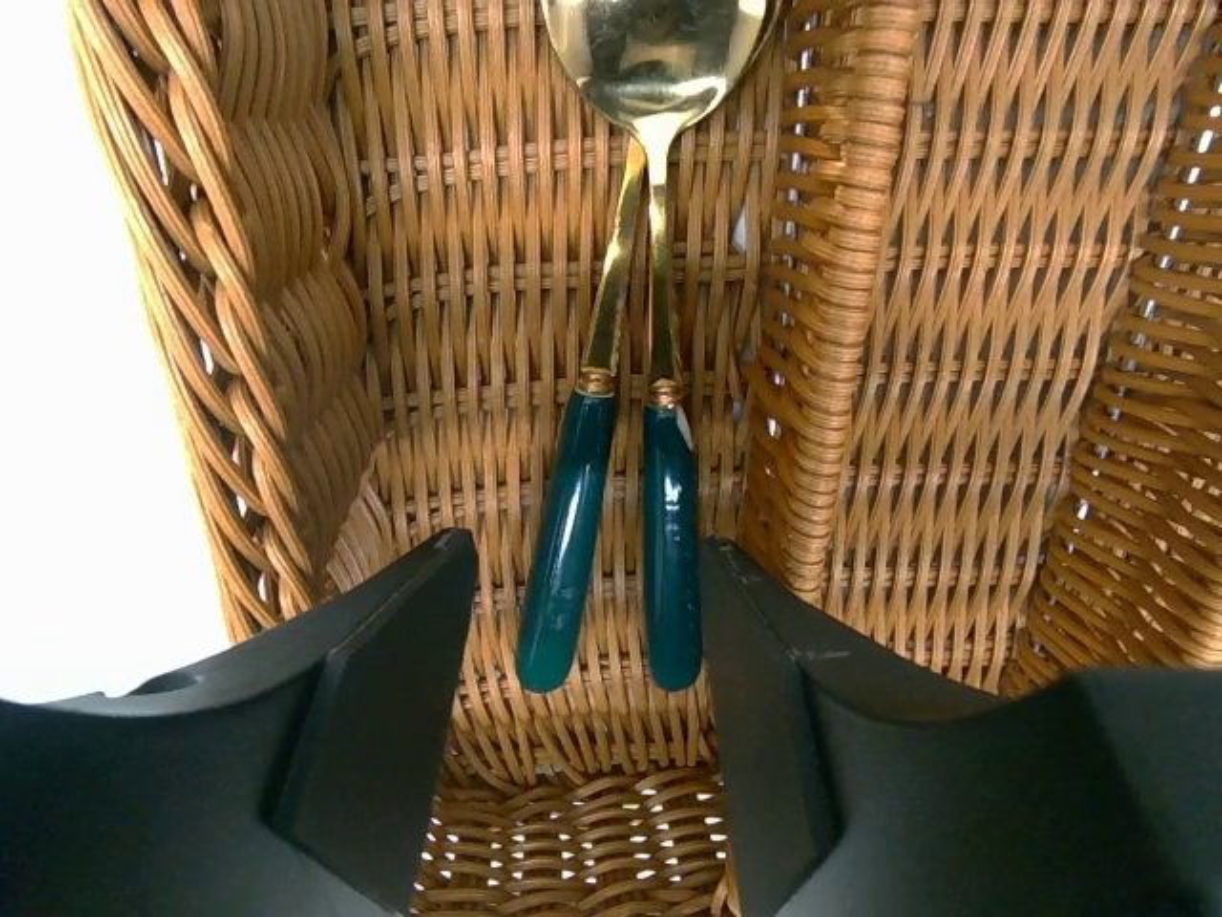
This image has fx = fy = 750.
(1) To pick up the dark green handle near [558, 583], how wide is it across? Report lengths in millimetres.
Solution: 13 mm
